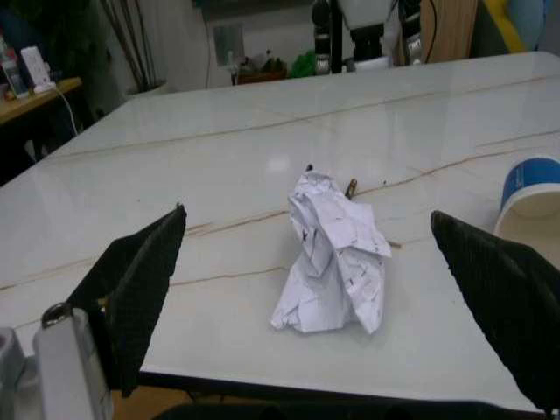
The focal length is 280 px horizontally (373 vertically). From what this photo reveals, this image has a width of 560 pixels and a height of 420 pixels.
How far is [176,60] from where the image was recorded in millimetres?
2515

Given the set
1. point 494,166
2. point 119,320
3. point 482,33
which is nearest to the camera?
point 119,320

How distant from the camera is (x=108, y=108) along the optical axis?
2.809m

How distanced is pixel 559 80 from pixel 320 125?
51.4 centimetres

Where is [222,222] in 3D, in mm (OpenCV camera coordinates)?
(-78, 13, 408)

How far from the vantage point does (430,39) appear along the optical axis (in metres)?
1.913

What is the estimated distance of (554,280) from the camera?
7.4 centimetres

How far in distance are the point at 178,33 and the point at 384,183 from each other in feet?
8.190

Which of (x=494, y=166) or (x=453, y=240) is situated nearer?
(x=453, y=240)

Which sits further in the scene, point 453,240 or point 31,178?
point 31,178

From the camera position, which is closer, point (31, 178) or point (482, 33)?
point (31, 178)

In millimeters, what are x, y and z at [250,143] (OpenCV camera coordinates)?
(-54, -105, 586)

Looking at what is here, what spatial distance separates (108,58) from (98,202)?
8.824ft

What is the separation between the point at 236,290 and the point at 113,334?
0.248 meters

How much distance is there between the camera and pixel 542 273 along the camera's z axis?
0.075m

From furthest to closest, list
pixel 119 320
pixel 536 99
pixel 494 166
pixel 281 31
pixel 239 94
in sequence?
pixel 281 31 > pixel 239 94 > pixel 536 99 > pixel 494 166 > pixel 119 320

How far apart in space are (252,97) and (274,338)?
63.5cm

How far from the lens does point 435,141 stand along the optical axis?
485 millimetres

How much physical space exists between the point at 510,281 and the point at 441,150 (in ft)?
1.461

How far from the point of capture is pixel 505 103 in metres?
0.552

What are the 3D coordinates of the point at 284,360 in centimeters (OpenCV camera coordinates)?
(0.7, 9.9, 25.0)

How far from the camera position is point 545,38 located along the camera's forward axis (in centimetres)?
133.2

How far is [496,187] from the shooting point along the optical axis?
37.5 centimetres
